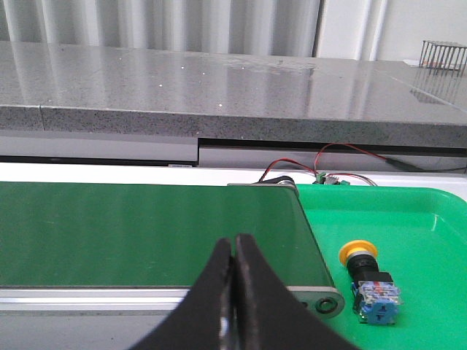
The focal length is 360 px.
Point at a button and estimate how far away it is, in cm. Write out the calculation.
Position in the image: (368, 280)
Edges: (360, 240), (383, 324)
Span in the image = √((383 − 360)² + (324 − 240)²) = 87 px
Physical span ≈ 8.0 cm
Distance from the camera = focal length × physical span ÷ span in the image = 360 × 8.0 ÷ 87 = 33.1 cm
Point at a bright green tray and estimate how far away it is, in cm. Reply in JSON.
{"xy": [423, 219], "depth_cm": 47.0}
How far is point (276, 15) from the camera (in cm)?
105.4
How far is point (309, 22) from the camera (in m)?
1.08
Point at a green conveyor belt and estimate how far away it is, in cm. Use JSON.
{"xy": [147, 227], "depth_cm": 31.8}
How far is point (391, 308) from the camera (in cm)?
30.7
